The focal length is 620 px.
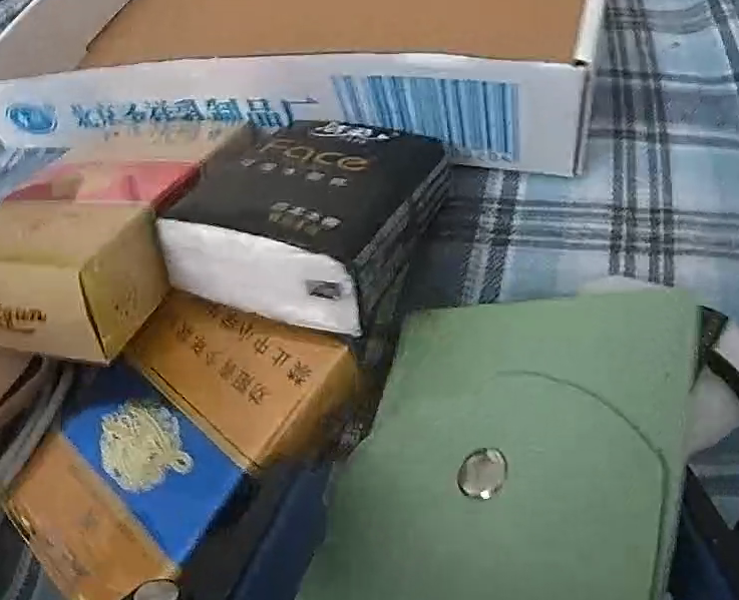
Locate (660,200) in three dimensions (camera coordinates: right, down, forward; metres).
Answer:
(0.079, -0.028, 0.154)

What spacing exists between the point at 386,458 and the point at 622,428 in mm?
48

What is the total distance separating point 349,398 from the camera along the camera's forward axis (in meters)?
0.137

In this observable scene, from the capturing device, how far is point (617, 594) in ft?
0.268

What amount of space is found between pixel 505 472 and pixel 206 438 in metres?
0.062

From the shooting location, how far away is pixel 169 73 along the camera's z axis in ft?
0.573

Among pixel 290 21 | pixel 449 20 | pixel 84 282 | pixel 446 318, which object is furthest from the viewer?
pixel 290 21

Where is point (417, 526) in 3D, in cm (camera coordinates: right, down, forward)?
(0.8, 4.3, 11.1)

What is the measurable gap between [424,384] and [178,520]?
0.060 m

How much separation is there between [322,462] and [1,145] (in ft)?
0.760

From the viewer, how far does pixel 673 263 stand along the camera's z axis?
5.62 inches

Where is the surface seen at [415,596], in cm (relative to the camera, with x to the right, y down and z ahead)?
(0.7, 5.4, 10.4)

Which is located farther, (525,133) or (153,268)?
(525,133)

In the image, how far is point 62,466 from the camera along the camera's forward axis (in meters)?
0.130

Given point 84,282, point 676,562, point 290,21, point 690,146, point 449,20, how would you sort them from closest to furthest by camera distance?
point 676,562 → point 84,282 → point 690,146 → point 449,20 → point 290,21

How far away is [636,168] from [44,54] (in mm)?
258

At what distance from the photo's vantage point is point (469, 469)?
0.363 ft

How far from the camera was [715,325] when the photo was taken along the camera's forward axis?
0.103m

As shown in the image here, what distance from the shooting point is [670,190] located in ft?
0.508

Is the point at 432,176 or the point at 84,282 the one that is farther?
the point at 432,176

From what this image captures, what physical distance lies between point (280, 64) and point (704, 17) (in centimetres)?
15.6

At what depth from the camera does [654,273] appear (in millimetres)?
143

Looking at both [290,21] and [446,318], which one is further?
[290,21]
